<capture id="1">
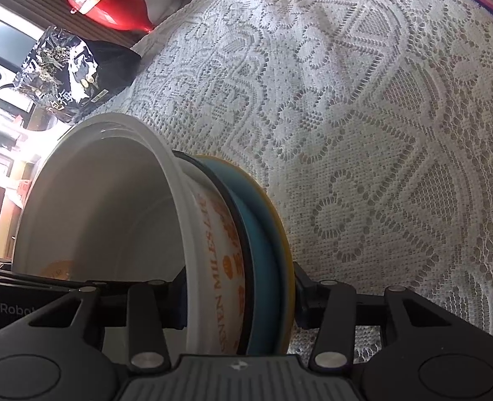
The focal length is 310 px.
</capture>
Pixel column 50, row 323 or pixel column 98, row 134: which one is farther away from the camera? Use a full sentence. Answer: From the camera's viewpoint, the farther of pixel column 50, row 323 and pixel column 98, row 134 is pixel column 98, row 134.
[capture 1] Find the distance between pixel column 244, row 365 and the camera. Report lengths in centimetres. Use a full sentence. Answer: The estimated depth of pixel column 244, row 365 from the camera is 5.6 cm.
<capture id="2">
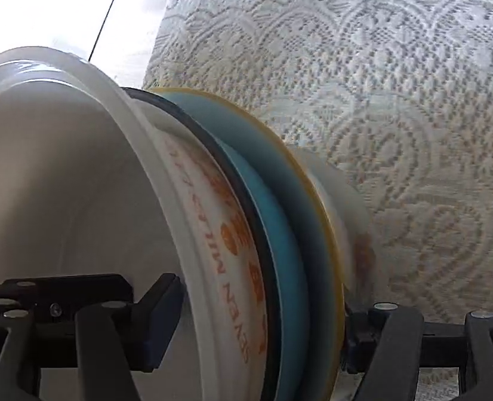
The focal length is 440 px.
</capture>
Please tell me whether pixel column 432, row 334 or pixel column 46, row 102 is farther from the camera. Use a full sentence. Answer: Of pixel column 432, row 334 and pixel column 46, row 102, the one with the larger depth is pixel column 46, row 102.
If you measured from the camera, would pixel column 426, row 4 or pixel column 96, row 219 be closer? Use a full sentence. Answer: Out of pixel column 426, row 4 and pixel column 96, row 219, closest to the camera is pixel column 96, row 219.
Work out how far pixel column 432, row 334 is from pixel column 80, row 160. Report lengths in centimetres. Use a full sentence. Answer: Pixel column 432, row 334 and pixel column 80, row 160 are 12.2 cm apart.
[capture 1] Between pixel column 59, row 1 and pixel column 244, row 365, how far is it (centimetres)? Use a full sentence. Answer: The estimated distance from pixel column 59, row 1 to pixel column 244, row 365 is 176.4 cm.
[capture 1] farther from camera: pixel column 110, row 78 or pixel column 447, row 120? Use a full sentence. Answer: When pixel column 110, row 78 and pixel column 447, row 120 are compared by camera distance, the farther is pixel column 110, row 78.
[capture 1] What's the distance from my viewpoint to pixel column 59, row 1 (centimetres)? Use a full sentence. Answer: From the look of it, pixel column 59, row 1 is 112.2 cm from the camera.
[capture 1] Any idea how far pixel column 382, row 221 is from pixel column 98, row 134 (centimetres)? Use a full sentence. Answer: The distance separating pixel column 382, row 221 and pixel column 98, row 134 is roughly 15.1 cm.
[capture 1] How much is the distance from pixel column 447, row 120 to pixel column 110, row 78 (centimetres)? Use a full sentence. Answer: A straight line from pixel column 447, row 120 to pixel column 110, row 78 would be 43.1 cm long.
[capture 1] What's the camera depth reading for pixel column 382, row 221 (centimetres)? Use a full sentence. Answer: In camera coordinates, pixel column 382, row 221 has a depth of 16.2 cm.
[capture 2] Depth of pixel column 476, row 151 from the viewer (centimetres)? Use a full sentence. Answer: The distance between the lens and pixel column 476, row 151 is 25.6 cm.
